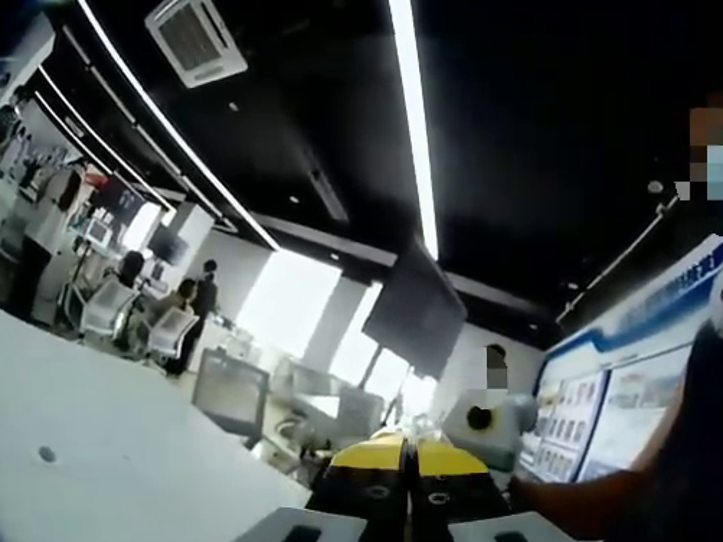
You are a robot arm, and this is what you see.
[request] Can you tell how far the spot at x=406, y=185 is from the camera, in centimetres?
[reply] 301.7 cm
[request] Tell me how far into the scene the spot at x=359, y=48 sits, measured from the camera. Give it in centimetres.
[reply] 172.3 cm
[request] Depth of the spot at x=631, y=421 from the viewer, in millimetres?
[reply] 1135 mm
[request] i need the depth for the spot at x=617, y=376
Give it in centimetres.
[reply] 156.2 cm
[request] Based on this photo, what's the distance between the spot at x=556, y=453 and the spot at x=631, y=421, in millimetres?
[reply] 1069 mm
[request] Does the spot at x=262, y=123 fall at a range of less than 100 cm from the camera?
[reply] no
